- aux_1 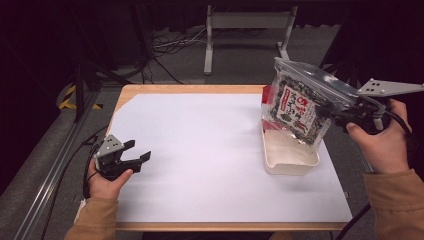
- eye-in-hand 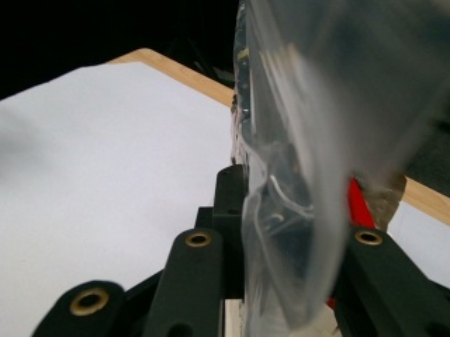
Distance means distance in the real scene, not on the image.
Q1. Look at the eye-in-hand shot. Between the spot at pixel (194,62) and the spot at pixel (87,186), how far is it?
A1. 146.7 cm

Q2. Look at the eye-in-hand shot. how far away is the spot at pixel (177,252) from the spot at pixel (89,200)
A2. 41.1 cm

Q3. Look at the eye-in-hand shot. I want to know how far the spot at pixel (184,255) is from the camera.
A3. 6.9 cm

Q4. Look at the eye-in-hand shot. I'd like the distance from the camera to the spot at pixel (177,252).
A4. 7.0 cm

